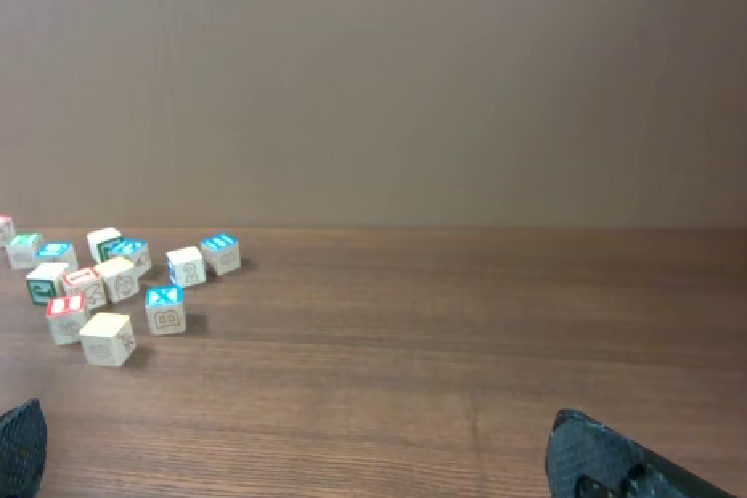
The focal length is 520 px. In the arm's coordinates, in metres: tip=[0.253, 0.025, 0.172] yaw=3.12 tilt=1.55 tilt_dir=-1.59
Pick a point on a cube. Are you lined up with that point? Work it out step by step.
Cube: at (106, 333)
Going straight down, the gripper lands: below the picture
Error right in the picture ≈ -0.155 m
Error up in the picture ≈ 0.260 m
Picture right, in the arm's axes = (cos(yaw), sin(yaw)) = (cos(3.12), sin(3.12)) = (-1.000, 0.022)
Picture up, in the arm's axes = (-sin(yaw), cos(yaw)) = (-0.022, -1.000)
Move = error right × picture right + error up × picture up = -0.155 × (-1.000, 0.022) + 0.260 × (-0.022, -1.000) = (0.149, -0.263) m
New position = tip + move = (0.253, 0.025) + (0.149, -0.263) = (0.402, -0.238) m
Length of the move = √(0.149² + (-0.263)²) = 0.302 m
Lined up (within 0.02 m)? 0.302 ≥ 0.02, so no
